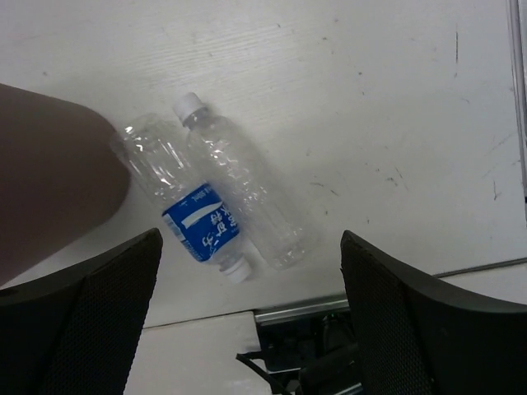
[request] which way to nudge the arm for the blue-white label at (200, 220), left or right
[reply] For the blue-white label at (200, 220), it's left.
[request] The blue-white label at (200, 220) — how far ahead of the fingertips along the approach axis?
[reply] The blue-white label at (200, 220) is 4.6 in ahead.
